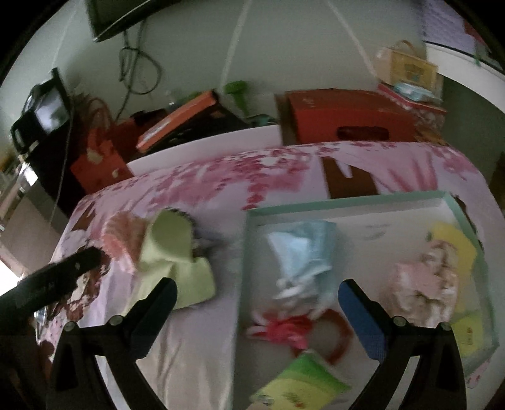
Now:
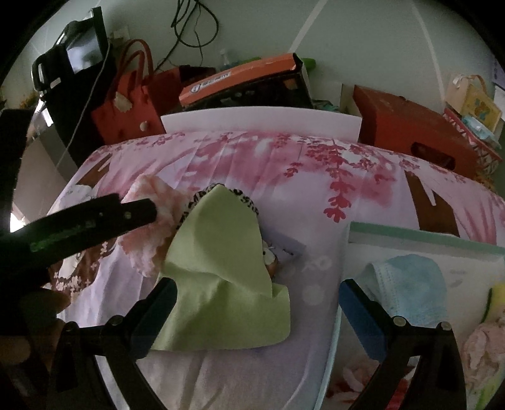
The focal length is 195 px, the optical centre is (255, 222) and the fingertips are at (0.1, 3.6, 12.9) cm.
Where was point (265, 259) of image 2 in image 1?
[193, 246]
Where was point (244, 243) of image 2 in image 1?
[181, 240]
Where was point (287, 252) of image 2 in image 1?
[210, 240]
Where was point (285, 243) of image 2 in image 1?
[210, 235]
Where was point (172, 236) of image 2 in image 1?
[142, 246]
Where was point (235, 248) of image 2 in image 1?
[173, 243]
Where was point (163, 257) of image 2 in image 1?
[137, 260]
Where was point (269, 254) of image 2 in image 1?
[196, 243]
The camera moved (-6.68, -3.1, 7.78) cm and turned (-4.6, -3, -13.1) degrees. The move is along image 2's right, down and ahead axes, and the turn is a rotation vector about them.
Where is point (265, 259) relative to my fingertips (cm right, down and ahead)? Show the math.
Match in image 1: (193, 246)
Lens distortion: too large to triangulate
Depth ~ 13.3 cm
Right of the camera = (x - centre x) * depth / focal length = (265 - 255) * 13.3 / 195 = 0.7 cm
Down from the camera = (y - centre y) * depth / focal length = (259 - 222) * 13.3 / 195 = 2.5 cm
From the fingertips = (right, down, depth) - fingertips = (0.7, 2.5, 13.3) - (0.1, 3.6, 12.9) = (0.6, -1.1, 0.4) cm
Is that point where the fingertips would close? maybe
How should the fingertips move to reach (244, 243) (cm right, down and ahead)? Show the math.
Match in image 1: (181, 240)
Lens distortion: too large to triangulate
Depth ~ 13.2 cm
Right of the camera = (x - centre x) * depth / focal length = (244 - 255) * 13.2 / 195 = -0.7 cm
Down from the camera = (y - centre y) * depth / focal length = (243 - 222) * 13.2 / 195 = 1.4 cm
From the fingertips = (right, down, depth) - fingertips = (-0.7, 1.4, 13.2) - (0.1, 3.6, 12.9) = (-0.8, -2.2, 0.3) cm
Is that point where the fingertips would close? no
